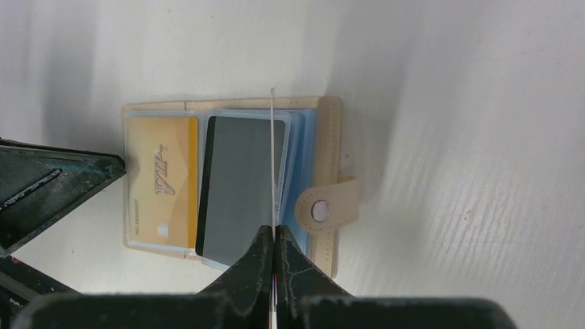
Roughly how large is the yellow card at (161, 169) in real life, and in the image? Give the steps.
Physical size ≈ 8.7 cm
Opposite edges: (161, 117), (163, 245)
Size in pixels = sqrt((163 - 161)^2 + (245 - 117)^2) = 128 px
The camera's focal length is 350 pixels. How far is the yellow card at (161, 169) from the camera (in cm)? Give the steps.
Depth = focal length * physical size / size in pixels = 350 * 8.7 / 128 = 23.8 cm
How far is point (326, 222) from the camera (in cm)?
16.5
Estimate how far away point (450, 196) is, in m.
0.173
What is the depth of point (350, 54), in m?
0.185
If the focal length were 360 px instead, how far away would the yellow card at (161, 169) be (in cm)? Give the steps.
Depth = focal length * physical size / size in pixels = 360 * 8.7 / 128 = 24.5 cm
